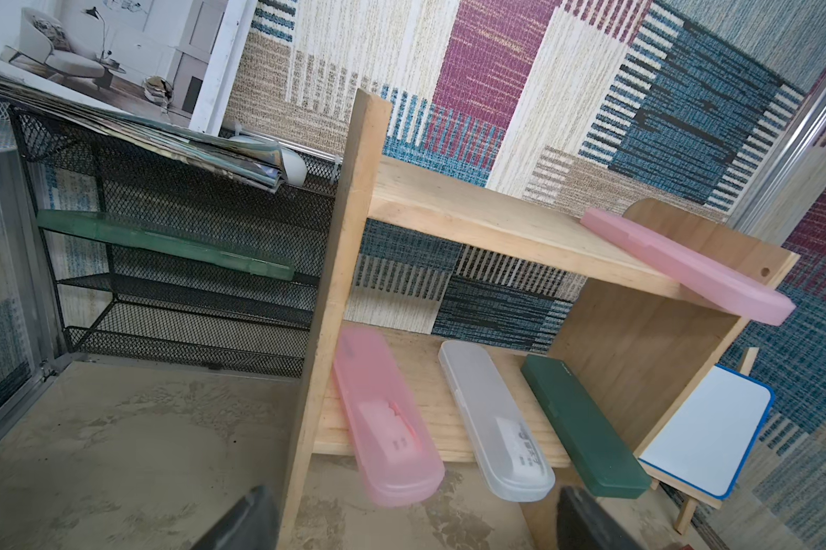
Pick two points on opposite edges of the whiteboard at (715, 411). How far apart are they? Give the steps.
Real size ≈ 20.4 cm
Edge pixels: (682, 480), (735, 372)
Size in pixels = √((735 − 682)² + (480 − 372)²) = 120 px
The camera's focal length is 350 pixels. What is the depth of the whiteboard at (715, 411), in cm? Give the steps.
Depth = focal length × real size / size in pixels = 350 × 20.4 / 120 = 59.5 cm
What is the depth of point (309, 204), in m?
0.538
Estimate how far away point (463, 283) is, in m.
0.702
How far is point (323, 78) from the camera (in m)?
0.479
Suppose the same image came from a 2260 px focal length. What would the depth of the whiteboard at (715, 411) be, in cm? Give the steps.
Depth = focal length × real size / size in pixels = 2260 × 20.4 / 120 = 384.2 cm
